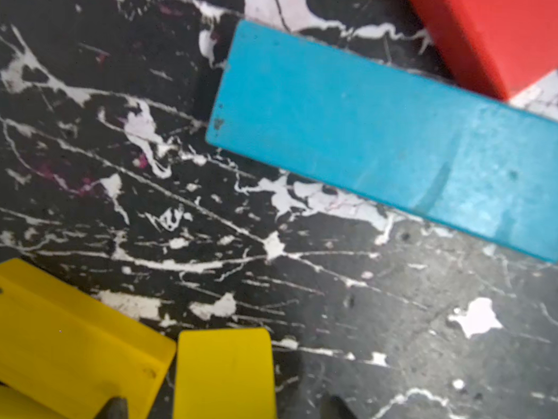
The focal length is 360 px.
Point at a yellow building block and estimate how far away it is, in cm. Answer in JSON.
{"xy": [225, 402], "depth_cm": 9.6}
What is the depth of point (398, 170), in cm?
8.3
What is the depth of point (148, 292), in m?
0.111
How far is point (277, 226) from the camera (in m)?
0.103
